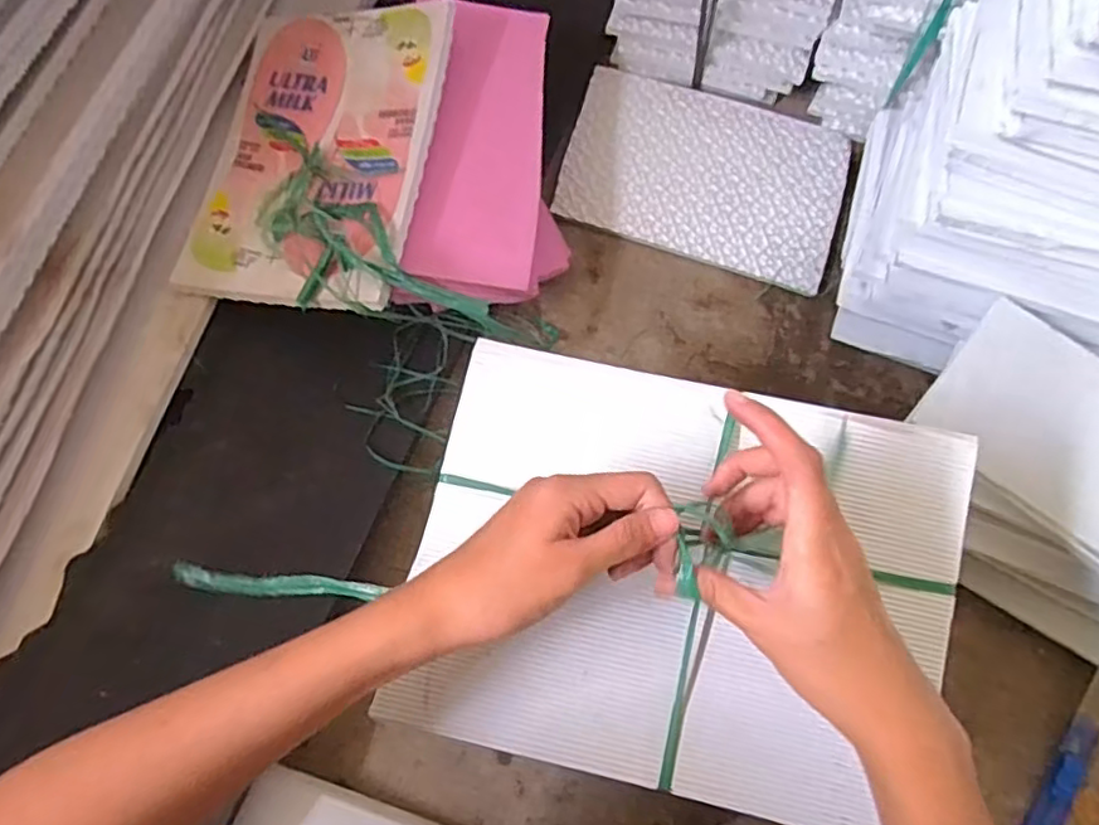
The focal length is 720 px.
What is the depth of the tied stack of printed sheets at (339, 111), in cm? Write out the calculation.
Edge pixels: (359, 11), (279, 306)
Real span ≈ 25.3 cm
Span in the image = sqrt((359 - 279)^2 + (306 - 11)^2) = 306 px
Depth = focal length * real span / span in the image = 720 * 25.3 / 306 = 59.5 cm
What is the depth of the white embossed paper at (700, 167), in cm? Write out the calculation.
Edge pixels: (572, 132), (839, 218)
Real span ≈ 27.5 cm
Span in the image = sqrt((839 - 572)^2 + (218 - 132)^2) = 281 px
Depth = focal length * real span / span in the image = 720 * 27.5 / 281 = 70.5 cm
